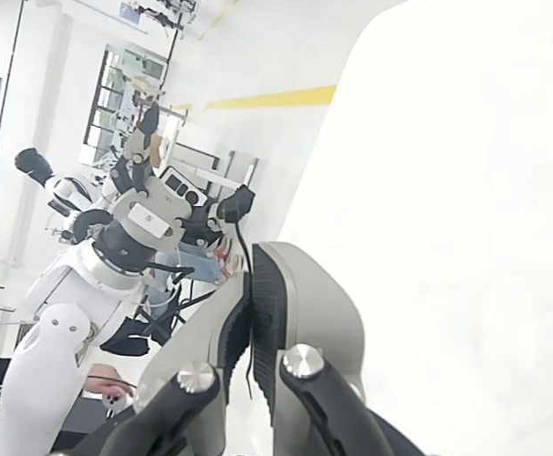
Which lies at a shorter distance from the camera: pixel (207,356) or pixel (427,347)?
It's pixel (207,356).
Tell me whether pixel (35,342) is closer to the camera than pixel (269,257).
no
More than 22 cm between the camera and pixel (140,212)?
yes
